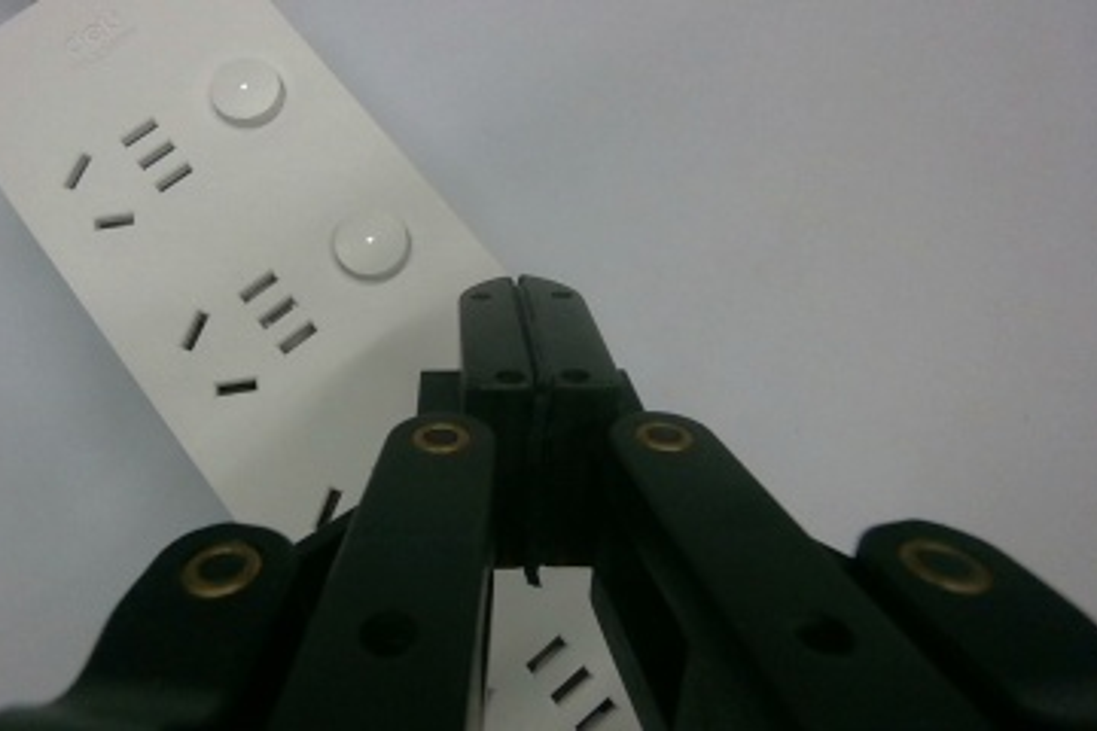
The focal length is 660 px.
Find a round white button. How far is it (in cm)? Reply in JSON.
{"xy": [248, 89], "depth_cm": 13.6}
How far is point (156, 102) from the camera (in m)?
0.137
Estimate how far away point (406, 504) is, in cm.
6.5
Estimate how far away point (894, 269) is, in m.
0.162
